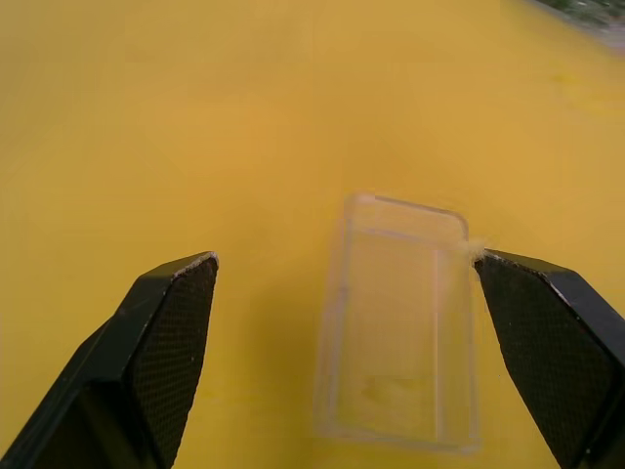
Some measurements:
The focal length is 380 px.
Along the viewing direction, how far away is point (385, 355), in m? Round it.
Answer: Somewhere near 0.11m.
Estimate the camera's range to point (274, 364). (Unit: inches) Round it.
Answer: Approximately 4in.
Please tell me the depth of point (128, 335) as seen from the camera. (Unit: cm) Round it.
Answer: 6cm, roughly.
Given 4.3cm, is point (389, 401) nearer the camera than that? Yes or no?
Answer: no
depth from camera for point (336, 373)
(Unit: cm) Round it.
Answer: The camera is 11cm from point (336, 373).
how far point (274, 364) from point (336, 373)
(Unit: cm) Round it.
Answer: Approximately 2cm.
